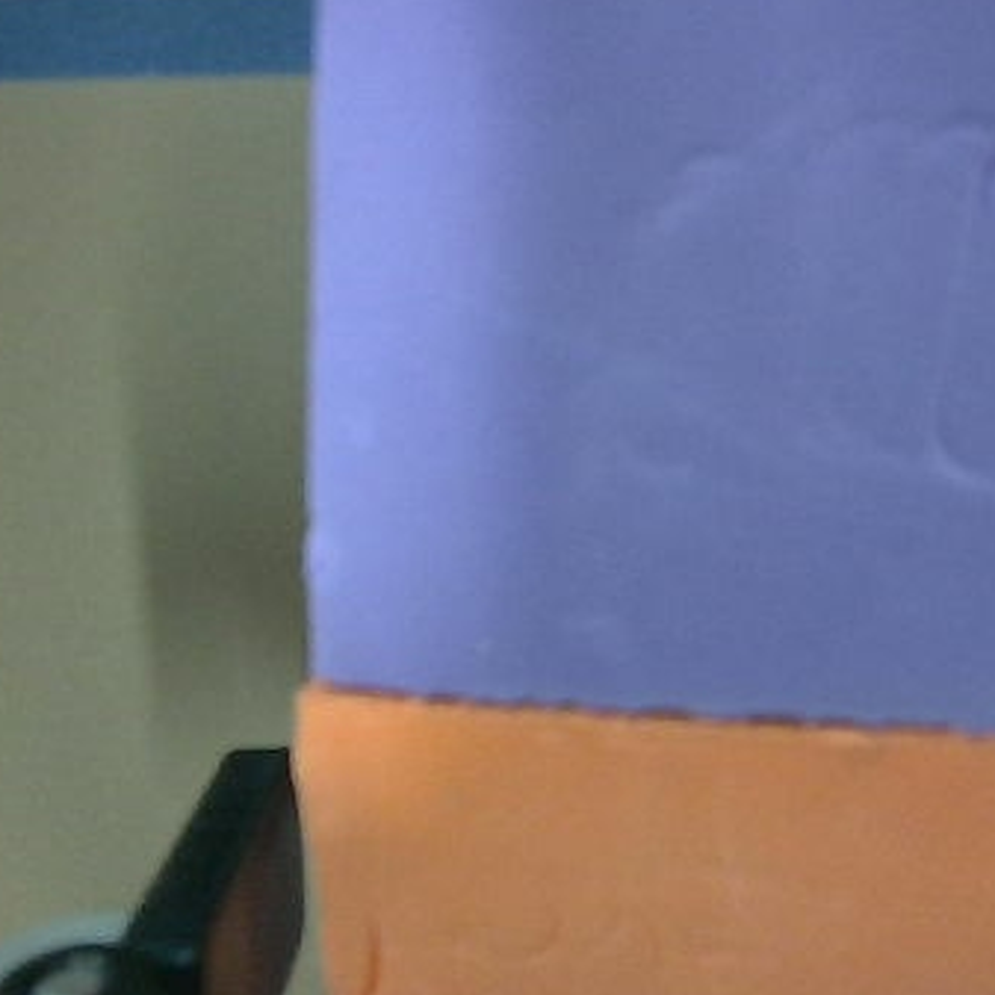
Question: the 3d offset from hand to the purple block near (757, 143) in hand frame
(Unit: cm)
Answer: 0.0 cm right, 7.2 cm up, 5.8 cm back

Question: Please report the distance between the fingertips and the orange block near (633, 940). (Unit: cm)
Answer: 6.2 cm

